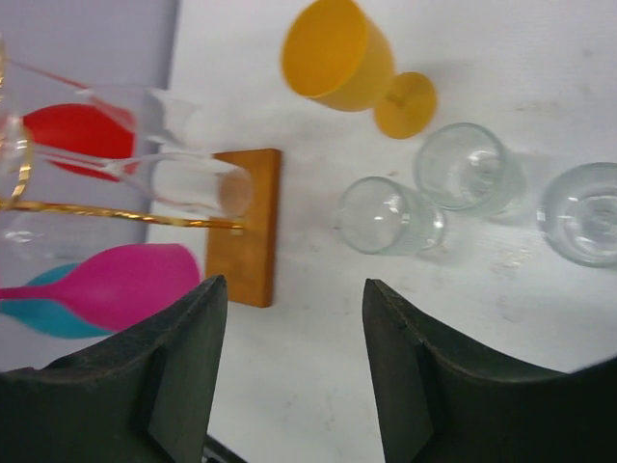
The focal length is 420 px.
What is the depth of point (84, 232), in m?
0.508
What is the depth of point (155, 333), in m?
0.091
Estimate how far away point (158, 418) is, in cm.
7.6
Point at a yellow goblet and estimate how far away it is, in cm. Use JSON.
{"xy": [336, 55], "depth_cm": 34.5}
